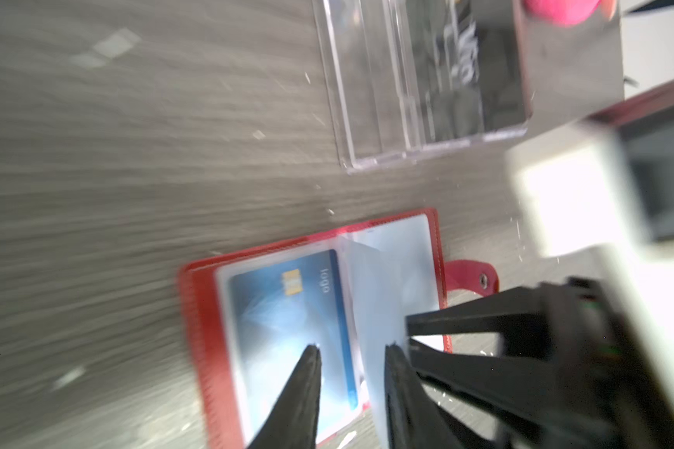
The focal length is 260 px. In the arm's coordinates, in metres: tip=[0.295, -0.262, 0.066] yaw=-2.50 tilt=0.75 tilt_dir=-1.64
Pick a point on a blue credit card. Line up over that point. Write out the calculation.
Blue credit card: at (291, 313)
Where the gripper would land: (294, 326)
Gap right in the image ≈ -0.002 m
Gap up in the image ≈ 0.006 m
Image right, in the arm's axes = (cos(yaw), sin(yaw)) = (cos(-2.50), sin(-2.50)) = (-0.801, -0.598)
Image up, in the arm's axes = (-sin(yaw), cos(yaw)) = (0.598, -0.801)
Move = gap right × image right + gap up × image up = -0.002 × (-0.801, -0.598) + 0.006 × (0.598, -0.801) = (0.005, -0.004) m
New position = tip + move = (0.295, -0.262) + (0.005, -0.004) = (0.300, -0.266) m
Distance to move = √(0.005² + (-0.004)²) = 0.006 m
Already lined up (within 0.02 m)? 0.006 < 0.02, so yes
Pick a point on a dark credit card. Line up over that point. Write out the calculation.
Dark credit card: at (464, 64)
Where the gripper would land: (294, 326)
Gap right in the image ≈ 0.077 m
Gap up in the image ≈ 0.133 m
Image right, in the arm's axes = (cos(yaw), sin(yaw)) = (cos(-2.50), sin(-2.50)) = (-0.801, -0.598)
Image up, in the arm's axes = (-sin(yaw), cos(yaw)) = (0.598, -0.801)
Move = gap right × image right + gap up × image up = 0.077 × (-0.801, -0.598) + 0.133 × (0.598, -0.801) = (0.018, -0.153) m
New position = tip + move = (0.295, -0.262) + (0.018, -0.153) = (0.313, -0.415) m
Distance to move = √(0.018² + (-0.153)²) = 0.154 m
Already lined up (within 0.02 m)? 0.154 ≥ 0.02, so no
